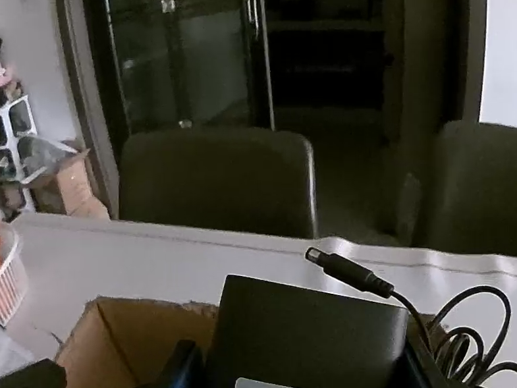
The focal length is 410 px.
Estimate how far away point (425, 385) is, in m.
0.089
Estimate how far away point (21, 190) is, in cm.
155.9
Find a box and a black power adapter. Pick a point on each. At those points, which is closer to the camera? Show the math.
Box: at (58, 193), depth ≈ 153.1 cm
Black power adapter: at (299, 365), depth ≈ 9.8 cm
Depths: 9.8 < 153.1
Closer: black power adapter
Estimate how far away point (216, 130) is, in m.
0.638
